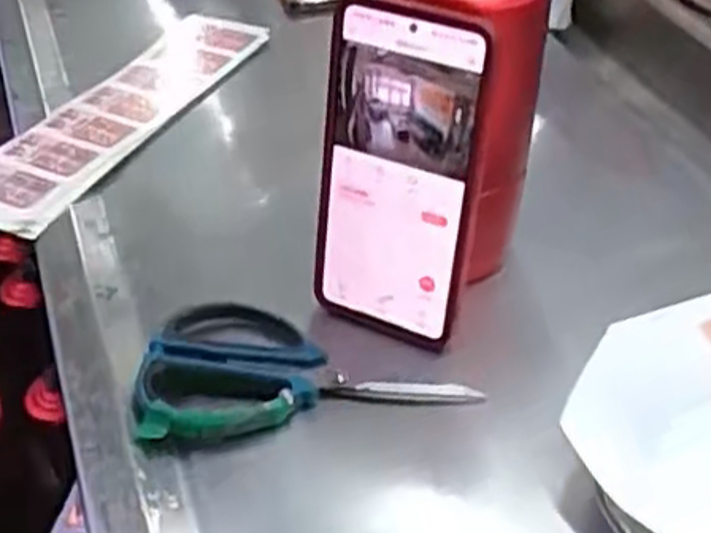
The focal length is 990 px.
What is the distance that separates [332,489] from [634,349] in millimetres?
156

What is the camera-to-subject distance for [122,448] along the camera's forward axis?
17.91 inches

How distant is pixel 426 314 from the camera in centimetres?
51.3

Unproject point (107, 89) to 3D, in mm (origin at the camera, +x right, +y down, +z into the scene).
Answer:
(-178, -127, 720)

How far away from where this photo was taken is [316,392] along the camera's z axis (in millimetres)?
487

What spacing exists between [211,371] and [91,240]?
14.9cm

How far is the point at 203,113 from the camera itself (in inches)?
29.52

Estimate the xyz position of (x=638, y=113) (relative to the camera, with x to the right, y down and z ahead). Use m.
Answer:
(0.205, -0.111, 0.717)

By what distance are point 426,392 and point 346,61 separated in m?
0.167

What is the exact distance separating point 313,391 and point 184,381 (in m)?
0.064

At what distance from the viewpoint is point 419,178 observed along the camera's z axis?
18.97 inches

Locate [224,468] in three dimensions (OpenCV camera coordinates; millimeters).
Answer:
(-61, 94, 457)

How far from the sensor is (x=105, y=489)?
0.443 meters

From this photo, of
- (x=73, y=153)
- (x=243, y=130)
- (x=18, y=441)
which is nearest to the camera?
(x=73, y=153)

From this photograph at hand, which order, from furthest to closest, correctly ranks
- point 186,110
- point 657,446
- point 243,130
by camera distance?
point 243,130 → point 186,110 → point 657,446

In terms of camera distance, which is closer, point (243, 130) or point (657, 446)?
point (657, 446)

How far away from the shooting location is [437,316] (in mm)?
511

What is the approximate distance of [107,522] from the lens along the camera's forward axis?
0.431 m

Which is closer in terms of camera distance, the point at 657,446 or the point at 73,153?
the point at 657,446

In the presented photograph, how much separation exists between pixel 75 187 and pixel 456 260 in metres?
0.267

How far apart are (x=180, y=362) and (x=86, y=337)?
0.165 feet

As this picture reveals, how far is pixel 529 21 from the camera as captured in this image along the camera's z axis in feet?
1.563
